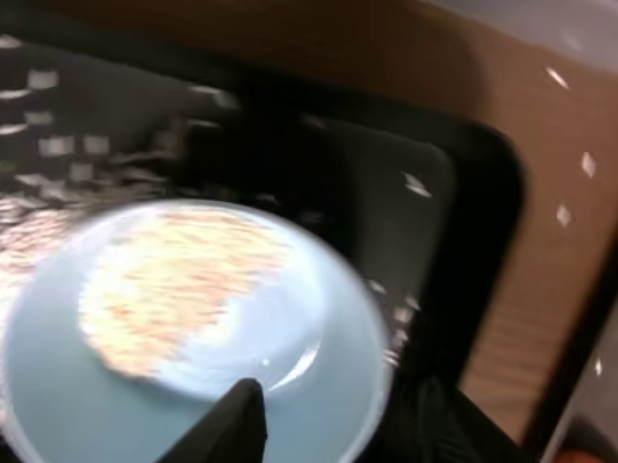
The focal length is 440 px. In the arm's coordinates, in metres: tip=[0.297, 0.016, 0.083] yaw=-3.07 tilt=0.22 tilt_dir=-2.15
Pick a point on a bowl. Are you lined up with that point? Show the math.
Bowl: at (97, 422)
Where the gripper would land: (312, 272)
Gap right in the image ≈ -0.083 m
Gap up in the image ≈ -0.053 m
Image right, in the arm's axes = (cos(yaw), sin(yaw)) = (cos(-3.07), sin(-3.07)) = (-0.997, -0.072)
Image up, in the arm's axes = (-sin(yaw), cos(yaw)) = (0.072, -0.997)
Move = gap right × image right + gap up × image up = -0.083 × (-0.997, -0.072) + (-0.053) × (0.072, -0.997) = (0.079, 0.059) m
New position = tip + move = (0.297, 0.016) + (0.079, 0.059) = (0.376, 0.075) m
Distance to move = √(0.079² + 0.059²) = 0.099 m
Lined up (within 0.02 m)? 0.099 ≥ 0.02, so no
